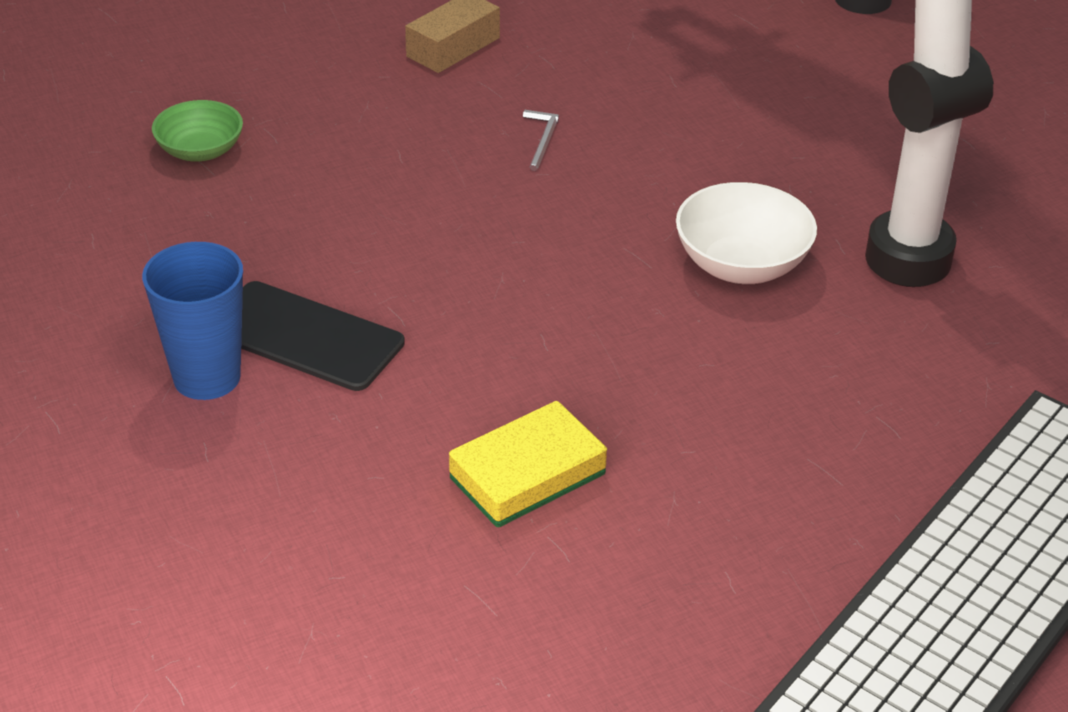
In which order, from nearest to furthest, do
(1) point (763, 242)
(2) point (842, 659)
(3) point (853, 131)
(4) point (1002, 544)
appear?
(2) point (842, 659), (4) point (1002, 544), (1) point (763, 242), (3) point (853, 131)

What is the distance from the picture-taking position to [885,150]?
5.748 feet

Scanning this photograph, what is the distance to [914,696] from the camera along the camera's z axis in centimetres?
124.8

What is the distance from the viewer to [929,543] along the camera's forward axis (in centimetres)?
135.3

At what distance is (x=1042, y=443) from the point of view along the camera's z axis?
1.433 metres

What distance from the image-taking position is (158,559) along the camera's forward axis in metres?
1.352

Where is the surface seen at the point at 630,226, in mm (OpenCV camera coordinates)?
(86, -116, 1658)

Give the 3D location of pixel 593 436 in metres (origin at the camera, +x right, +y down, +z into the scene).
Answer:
(0.045, 0.061, 1.414)

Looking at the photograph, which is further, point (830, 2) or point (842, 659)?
point (830, 2)

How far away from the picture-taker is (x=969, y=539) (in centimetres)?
135.6

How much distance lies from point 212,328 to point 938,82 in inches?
23.66

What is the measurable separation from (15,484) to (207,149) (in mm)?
414

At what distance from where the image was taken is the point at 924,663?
1.269m

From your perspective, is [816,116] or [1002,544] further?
[816,116]

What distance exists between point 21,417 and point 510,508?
40.0cm

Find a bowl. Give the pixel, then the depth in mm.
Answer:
(198, 129), 1752 mm

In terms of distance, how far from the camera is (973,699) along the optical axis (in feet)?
4.097

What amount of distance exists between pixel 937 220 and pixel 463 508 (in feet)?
1.606
